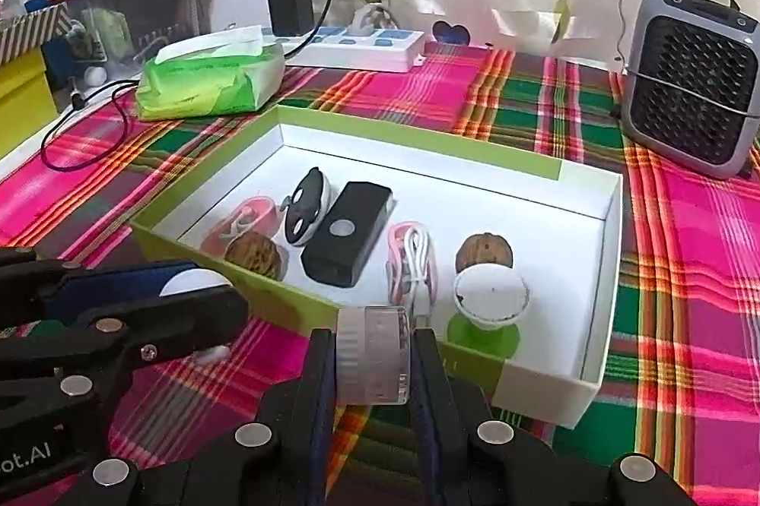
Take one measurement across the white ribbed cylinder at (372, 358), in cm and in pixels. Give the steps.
Physical size ≈ 2.7 cm
Edge pixels: (372, 306), (373, 406)
Apparent size = √((373 - 372)² + (406 - 306)²) = 100 px
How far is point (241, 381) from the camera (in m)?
0.198
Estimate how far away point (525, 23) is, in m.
0.484
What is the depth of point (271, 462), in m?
0.073
